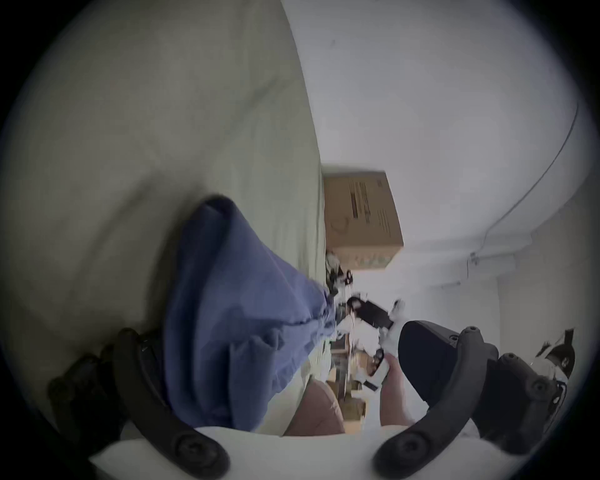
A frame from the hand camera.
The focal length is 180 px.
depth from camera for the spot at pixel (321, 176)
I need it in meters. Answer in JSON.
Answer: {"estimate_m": 1.129}
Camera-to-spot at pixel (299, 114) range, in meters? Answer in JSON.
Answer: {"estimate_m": 0.451}
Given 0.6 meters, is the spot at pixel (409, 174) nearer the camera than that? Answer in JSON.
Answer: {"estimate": false}
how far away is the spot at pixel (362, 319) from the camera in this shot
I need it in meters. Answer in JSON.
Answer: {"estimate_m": 0.371}
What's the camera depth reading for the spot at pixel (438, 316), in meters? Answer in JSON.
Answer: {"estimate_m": 2.948}
